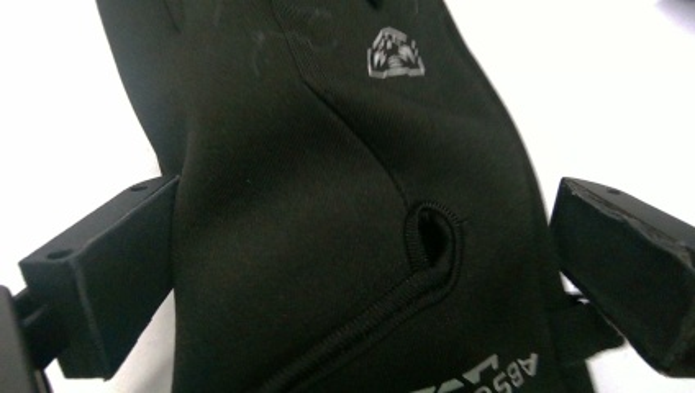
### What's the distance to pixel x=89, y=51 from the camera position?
4.6 inches or so.

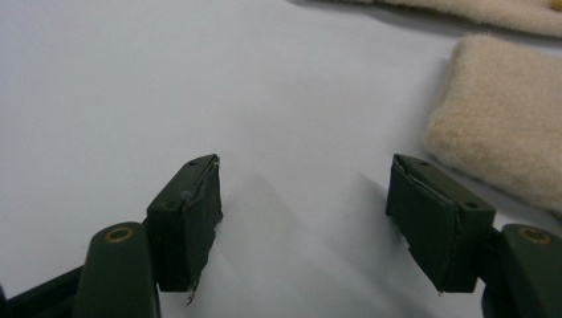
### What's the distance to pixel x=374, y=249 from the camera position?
4.1 inches or so.

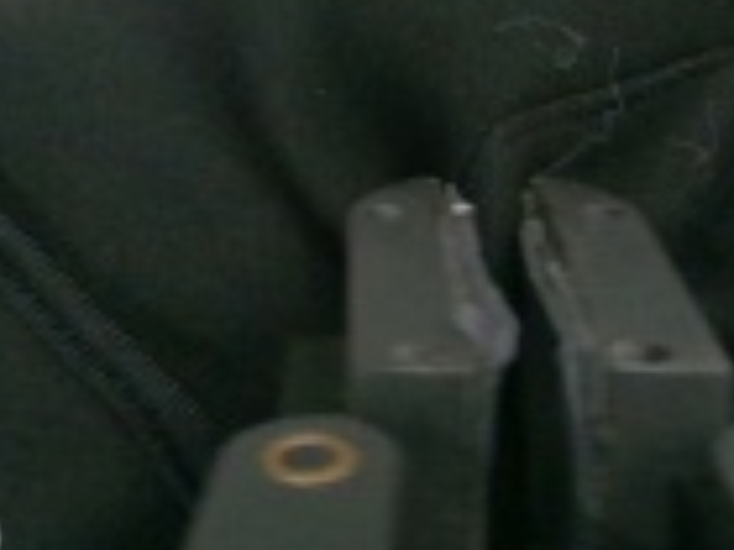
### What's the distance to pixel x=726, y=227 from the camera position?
5.2 inches or so.

